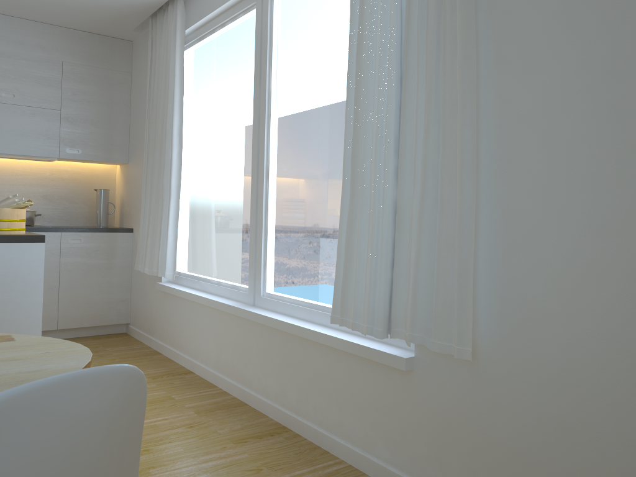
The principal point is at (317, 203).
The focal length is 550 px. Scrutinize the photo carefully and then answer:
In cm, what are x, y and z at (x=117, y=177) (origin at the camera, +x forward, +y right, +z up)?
(542, -198, 26)

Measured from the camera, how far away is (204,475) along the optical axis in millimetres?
2267

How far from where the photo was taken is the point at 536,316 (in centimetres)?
172

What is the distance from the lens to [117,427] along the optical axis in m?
0.64

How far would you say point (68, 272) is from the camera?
4.64 m

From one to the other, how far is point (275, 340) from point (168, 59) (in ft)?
7.83

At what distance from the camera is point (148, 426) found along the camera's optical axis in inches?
109

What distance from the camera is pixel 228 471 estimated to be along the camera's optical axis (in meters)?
2.31

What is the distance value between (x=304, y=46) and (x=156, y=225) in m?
1.91

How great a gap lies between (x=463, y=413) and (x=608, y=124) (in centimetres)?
108

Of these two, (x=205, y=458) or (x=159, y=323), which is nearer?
(x=205, y=458)

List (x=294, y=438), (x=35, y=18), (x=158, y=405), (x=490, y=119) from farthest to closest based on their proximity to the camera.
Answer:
(x=35, y=18) > (x=158, y=405) > (x=294, y=438) > (x=490, y=119)

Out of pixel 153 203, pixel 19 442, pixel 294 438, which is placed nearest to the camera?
pixel 19 442

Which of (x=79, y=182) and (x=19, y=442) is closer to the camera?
(x=19, y=442)

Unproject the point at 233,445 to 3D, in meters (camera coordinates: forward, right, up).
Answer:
(2.57, -0.40, -1.13)

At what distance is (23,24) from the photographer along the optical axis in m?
4.63

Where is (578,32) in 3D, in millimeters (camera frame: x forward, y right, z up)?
(1641, 778, 511)

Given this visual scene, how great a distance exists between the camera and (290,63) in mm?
3101

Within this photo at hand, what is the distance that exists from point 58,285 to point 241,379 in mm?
2213

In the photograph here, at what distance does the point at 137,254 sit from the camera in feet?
15.0

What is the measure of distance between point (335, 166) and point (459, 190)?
95 cm

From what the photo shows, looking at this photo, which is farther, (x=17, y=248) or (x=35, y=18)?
(x=35, y=18)

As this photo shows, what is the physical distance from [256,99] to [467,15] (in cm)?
170
